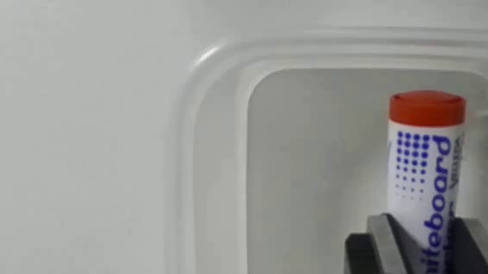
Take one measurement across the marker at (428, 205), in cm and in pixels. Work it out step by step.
Real span ≈ 1.7 cm
Endpoints: (387, 202), (453, 208)
Span in pixels = √((453 − 387)² + (208 − 202)²) = 66 px
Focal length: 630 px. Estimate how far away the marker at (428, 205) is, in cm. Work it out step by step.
Depth = focal length × real span / span in pixels = 630 × 1.7 / 66 = 16.2 cm
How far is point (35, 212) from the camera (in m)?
0.22
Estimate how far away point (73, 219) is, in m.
0.22
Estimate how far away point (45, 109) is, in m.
0.21
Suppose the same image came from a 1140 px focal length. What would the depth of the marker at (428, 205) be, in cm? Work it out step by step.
Depth = focal length × real span / span in pixels = 1140 × 1.7 / 66 = 29.4 cm
